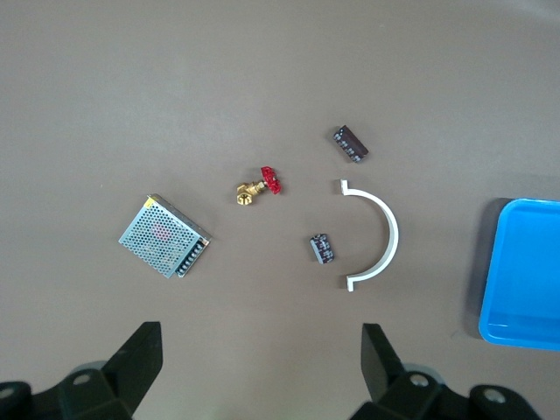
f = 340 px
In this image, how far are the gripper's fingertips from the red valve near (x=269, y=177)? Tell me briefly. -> 410 millimeters, roughly.
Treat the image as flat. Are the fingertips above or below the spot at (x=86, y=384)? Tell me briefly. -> In the image, the fingertips are above the spot at (x=86, y=384).
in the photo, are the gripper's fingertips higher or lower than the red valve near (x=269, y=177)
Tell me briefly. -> The gripper's fingertips are lower in the photo.
